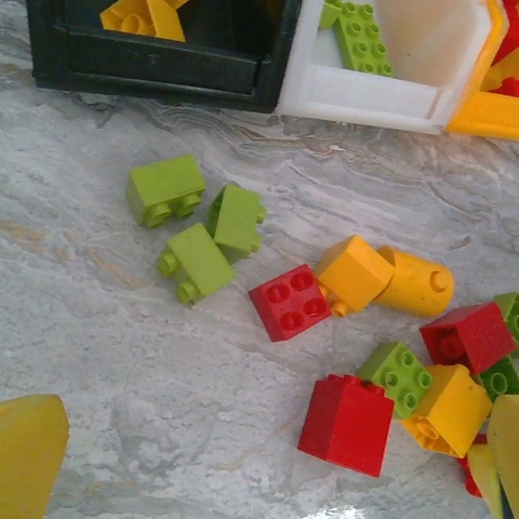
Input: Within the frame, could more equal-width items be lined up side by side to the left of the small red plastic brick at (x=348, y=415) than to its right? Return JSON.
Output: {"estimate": "yes"}
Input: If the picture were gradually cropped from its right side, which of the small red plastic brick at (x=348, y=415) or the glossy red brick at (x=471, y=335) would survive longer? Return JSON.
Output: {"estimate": "the small red plastic brick"}
